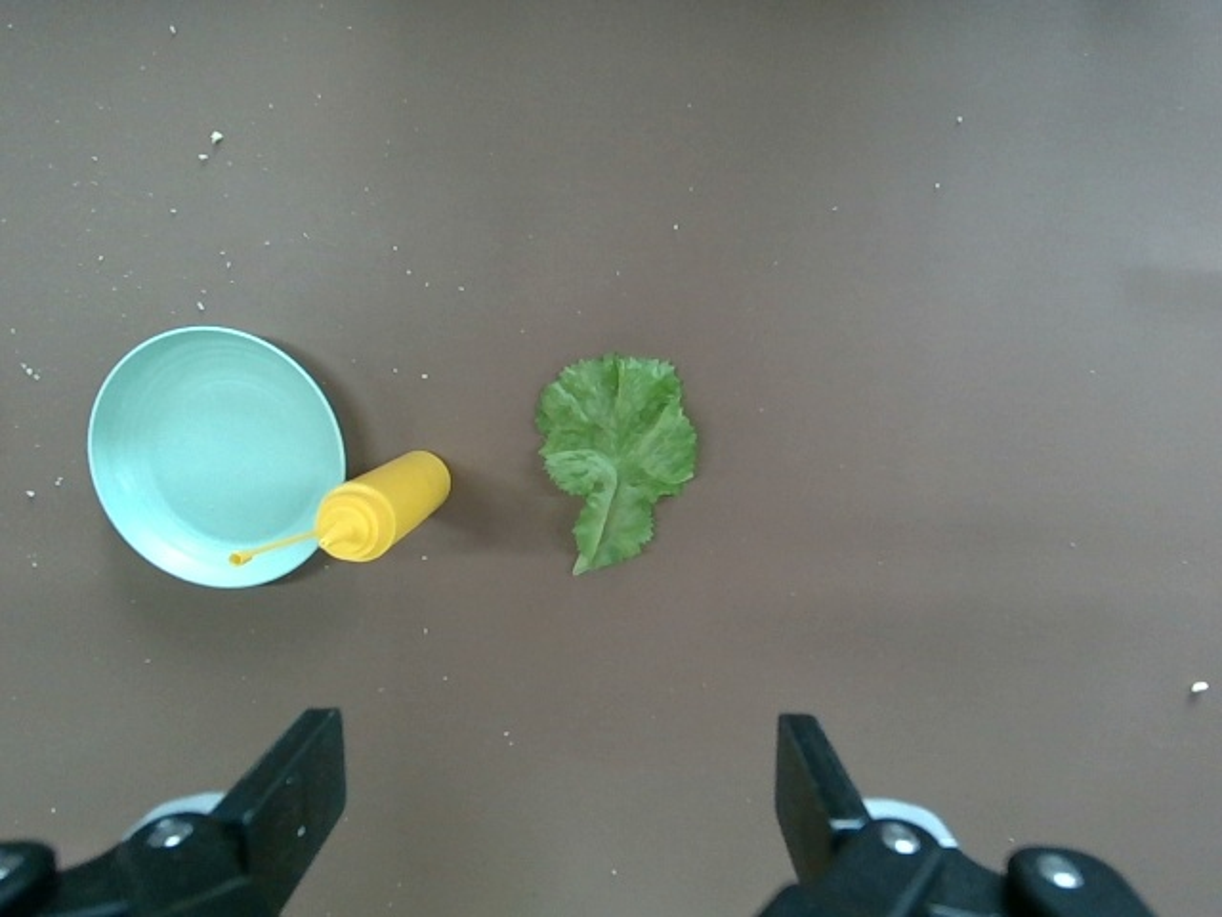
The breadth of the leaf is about 111 millimetres.
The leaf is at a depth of 549 millimetres.
